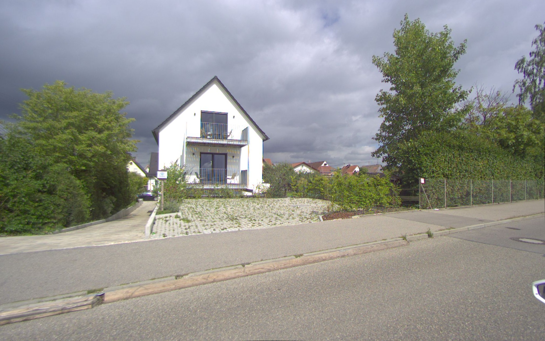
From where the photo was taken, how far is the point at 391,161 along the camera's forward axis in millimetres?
16578

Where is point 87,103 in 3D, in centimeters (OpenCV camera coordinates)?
(-955, -340, 1425)

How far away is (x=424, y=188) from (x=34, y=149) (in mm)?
16017

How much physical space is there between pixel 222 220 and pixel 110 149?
10.7 meters

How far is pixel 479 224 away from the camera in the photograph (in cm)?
829

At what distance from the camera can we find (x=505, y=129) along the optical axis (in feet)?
53.5

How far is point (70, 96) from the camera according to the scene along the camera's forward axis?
1330 cm

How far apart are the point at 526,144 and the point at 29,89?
91.5 feet

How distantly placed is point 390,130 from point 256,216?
1174cm

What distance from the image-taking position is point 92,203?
16.2 m

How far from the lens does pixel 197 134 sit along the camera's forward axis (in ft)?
66.0

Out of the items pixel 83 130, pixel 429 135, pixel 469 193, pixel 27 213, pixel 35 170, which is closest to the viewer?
pixel 27 213

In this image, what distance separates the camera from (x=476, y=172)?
47.5ft

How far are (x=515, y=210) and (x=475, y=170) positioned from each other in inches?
154

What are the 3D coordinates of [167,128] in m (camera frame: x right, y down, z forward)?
(-7.40, -2.98, 19.40)

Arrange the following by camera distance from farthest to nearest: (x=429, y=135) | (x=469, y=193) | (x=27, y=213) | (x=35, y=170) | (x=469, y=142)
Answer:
(x=469, y=193) → (x=469, y=142) → (x=429, y=135) → (x=35, y=170) → (x=27, y=213)

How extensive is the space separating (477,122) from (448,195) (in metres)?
7.65

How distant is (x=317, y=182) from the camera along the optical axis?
17617 mm

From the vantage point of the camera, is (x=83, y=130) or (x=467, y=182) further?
(x=83, y=130)

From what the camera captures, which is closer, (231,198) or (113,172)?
(231,198)

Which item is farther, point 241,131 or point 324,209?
point 241,131

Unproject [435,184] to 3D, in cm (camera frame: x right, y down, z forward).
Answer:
(707, 50, 1233)

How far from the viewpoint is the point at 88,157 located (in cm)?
1491
